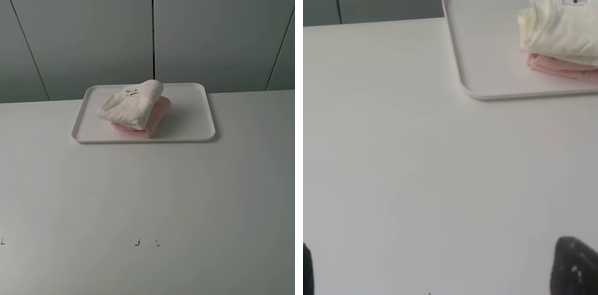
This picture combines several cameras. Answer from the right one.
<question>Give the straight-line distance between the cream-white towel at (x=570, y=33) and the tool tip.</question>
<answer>Distance from the claw tips to the cream-white towel at (x=570, y=33) is estimated at 42.8 cm.</answer>
